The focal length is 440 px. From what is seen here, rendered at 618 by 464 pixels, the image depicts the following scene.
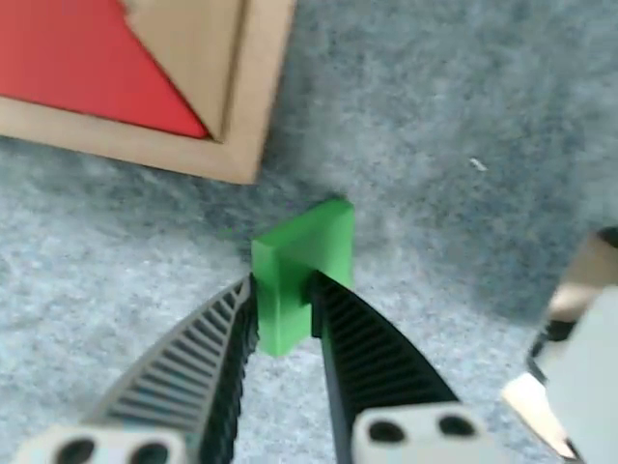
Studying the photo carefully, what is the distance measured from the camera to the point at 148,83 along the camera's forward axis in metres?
0.10

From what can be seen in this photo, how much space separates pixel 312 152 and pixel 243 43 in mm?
33

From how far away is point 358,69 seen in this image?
0.11m

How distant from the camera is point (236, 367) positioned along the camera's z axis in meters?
0.10

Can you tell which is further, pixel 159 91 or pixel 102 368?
pixel 102 368

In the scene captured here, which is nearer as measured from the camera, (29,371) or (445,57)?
(445,57)

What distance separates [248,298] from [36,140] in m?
0.06

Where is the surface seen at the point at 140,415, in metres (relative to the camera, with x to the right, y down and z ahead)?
(-0.028, 0.033, 0.078)

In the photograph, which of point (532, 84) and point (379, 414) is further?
point (532, 84)

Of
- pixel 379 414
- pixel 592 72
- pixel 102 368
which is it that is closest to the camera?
pixel 379 414

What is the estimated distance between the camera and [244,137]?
10.4cm

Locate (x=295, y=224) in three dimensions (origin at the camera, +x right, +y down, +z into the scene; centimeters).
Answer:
(-0.1, -0.1, 11.4)

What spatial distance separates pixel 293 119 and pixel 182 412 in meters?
0.07

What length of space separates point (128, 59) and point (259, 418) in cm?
12.3

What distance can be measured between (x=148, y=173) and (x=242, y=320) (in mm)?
47

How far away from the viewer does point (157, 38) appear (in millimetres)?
94

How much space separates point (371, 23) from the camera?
10.5 cm

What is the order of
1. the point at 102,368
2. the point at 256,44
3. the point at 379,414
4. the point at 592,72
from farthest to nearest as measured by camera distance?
the point at 102,368, the point at 592,72, the point at 256,44, the point at 379,414

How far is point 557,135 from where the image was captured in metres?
0.12

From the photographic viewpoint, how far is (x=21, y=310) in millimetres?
131

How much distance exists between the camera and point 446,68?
0.11 metres

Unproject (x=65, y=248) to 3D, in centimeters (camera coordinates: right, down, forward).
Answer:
(-6.6, 0.6, 12.5)

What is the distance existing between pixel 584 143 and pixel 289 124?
0.278 ft
